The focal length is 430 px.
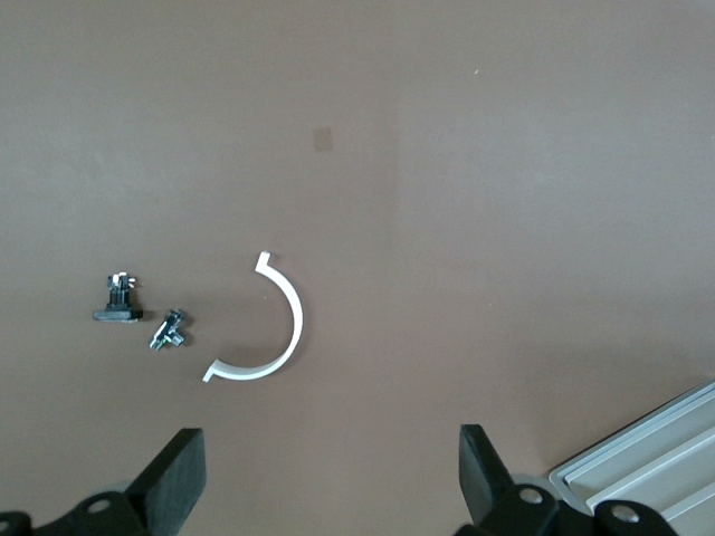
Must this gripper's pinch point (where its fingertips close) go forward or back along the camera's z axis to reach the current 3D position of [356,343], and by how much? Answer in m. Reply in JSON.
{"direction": "forward", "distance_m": 0.436}

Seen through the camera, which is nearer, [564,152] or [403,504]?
[564,152]

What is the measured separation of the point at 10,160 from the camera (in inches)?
22.38

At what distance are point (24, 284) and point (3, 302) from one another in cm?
3.9

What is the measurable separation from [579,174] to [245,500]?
655 millimetres

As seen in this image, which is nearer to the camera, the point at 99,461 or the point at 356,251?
the point at 356,251

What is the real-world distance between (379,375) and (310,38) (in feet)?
1.495

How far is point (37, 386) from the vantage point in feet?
1.996

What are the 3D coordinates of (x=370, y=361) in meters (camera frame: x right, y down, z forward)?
(0.013, 0.123, 0.603)

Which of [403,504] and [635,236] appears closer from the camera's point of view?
[635,236]

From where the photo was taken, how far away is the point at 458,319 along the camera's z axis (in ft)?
1.953

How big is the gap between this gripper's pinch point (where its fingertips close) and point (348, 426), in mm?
477

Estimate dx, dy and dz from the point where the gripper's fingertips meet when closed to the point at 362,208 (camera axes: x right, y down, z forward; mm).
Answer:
(12, -148, 412)

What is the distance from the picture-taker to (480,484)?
12.1 centimetres

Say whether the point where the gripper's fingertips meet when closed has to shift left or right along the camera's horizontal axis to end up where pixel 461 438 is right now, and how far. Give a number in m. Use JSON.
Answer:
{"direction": "right", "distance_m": 0.045}

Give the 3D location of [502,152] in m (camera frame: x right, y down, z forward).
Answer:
(0.185, -0.158, 0.566)

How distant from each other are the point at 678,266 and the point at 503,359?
0.267m

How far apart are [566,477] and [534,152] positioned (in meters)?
0.450

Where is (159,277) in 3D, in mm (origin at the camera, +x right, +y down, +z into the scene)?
(-276, 6, 589)

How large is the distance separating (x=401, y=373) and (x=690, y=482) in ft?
1.173

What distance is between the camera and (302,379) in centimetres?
60.7

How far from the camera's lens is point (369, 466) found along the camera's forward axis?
0.623 m

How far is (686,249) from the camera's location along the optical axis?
58.0cm

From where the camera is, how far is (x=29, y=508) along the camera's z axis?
63.1 cm

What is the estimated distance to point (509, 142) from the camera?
564 millimetres
